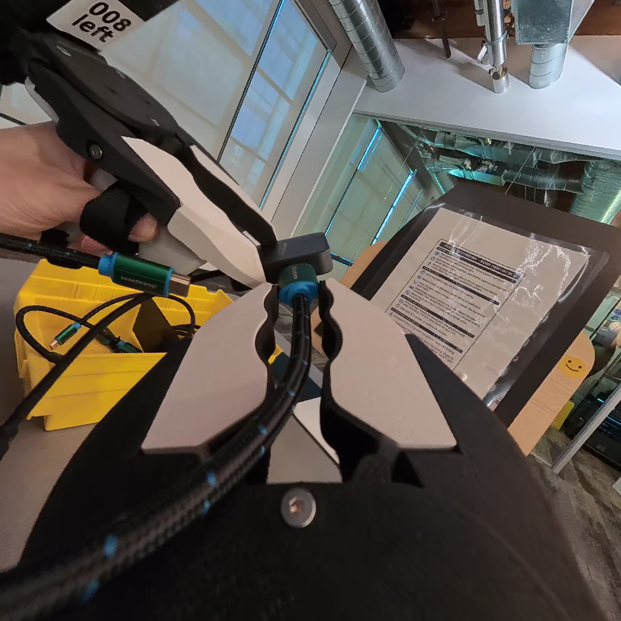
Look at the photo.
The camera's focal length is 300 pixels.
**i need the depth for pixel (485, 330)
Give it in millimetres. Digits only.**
410

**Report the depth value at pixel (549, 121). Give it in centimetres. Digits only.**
226.3

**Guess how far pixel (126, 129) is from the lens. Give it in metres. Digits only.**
0.133

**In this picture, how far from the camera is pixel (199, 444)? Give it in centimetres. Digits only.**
6.4

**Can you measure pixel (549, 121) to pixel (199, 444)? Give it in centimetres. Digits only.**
322.5

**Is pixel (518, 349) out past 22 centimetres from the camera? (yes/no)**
Yes

